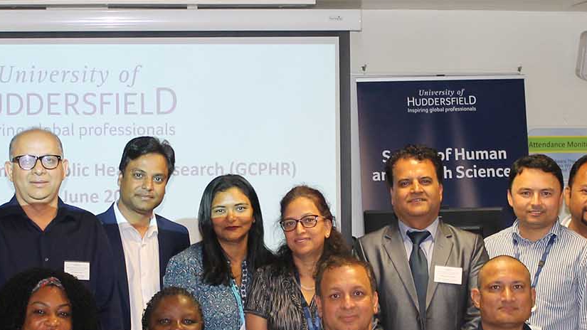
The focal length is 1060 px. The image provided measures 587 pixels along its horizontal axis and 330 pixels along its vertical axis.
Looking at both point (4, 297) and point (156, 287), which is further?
point (156, 287)

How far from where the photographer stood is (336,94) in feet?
21.1

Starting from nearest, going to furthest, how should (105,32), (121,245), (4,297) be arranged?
(4,297), (121,245), (105,32)

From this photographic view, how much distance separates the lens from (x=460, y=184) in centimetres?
668

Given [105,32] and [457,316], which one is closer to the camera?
[457,316]

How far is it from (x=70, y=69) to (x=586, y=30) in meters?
3.32

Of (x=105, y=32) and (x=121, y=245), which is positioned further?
(x=105, y=32)

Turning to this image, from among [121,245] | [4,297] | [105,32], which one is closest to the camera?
[4,297]

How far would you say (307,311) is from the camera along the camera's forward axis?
3.89m

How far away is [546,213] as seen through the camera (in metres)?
4.03

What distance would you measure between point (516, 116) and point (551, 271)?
9.49ft

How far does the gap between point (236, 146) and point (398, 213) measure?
2279mm

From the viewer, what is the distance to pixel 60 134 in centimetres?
620

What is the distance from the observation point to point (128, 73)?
6.28 metres

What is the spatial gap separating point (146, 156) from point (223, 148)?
1.94 m

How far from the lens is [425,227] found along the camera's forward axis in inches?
161

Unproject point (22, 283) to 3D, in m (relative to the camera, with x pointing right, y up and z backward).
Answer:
(-0.94, -0.41, -3.65)

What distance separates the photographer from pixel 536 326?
4.04 meters

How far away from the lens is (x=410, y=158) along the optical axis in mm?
4129

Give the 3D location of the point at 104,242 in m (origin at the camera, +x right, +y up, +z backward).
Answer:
(-0.73, -0.30, -4.08)

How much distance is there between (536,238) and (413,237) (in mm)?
468

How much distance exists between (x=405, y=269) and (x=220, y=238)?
0.72 metres

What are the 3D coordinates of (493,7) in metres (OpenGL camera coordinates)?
(1.26, 0.99, -6.85)
